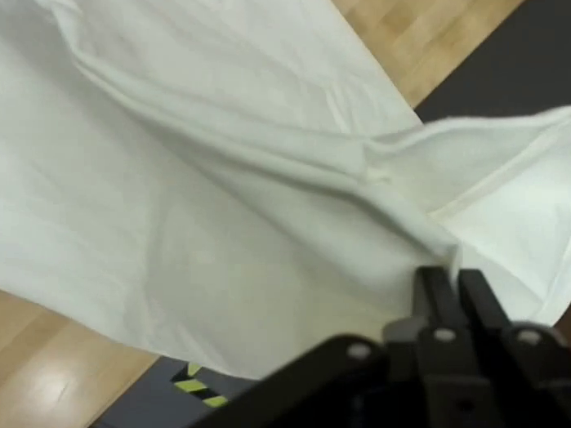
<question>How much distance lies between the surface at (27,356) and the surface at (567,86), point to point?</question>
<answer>Straight line: 1.900 metres.</answer>
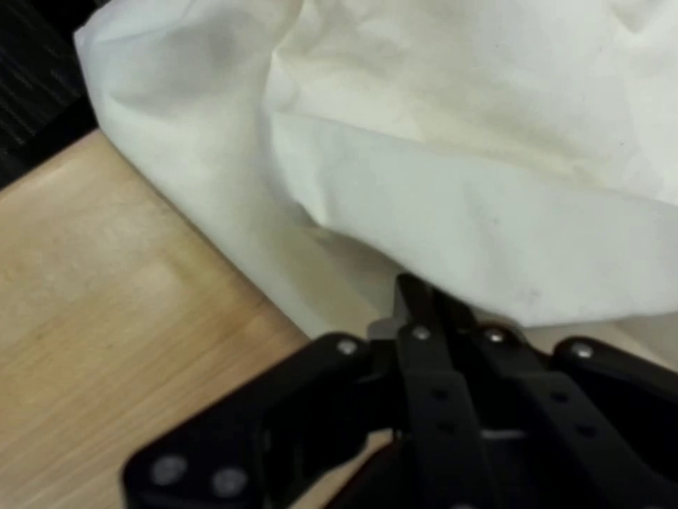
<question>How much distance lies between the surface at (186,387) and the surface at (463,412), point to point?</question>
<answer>Straight line: 0.152 metres.</answer>
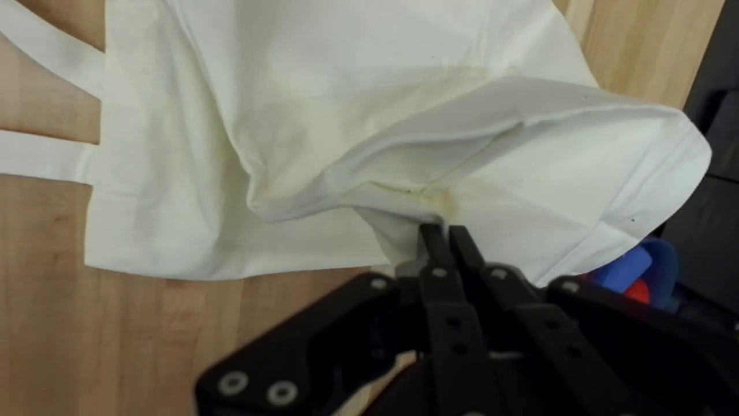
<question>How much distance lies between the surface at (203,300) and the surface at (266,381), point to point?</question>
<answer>Straight line: 0.250 metres.</answer>
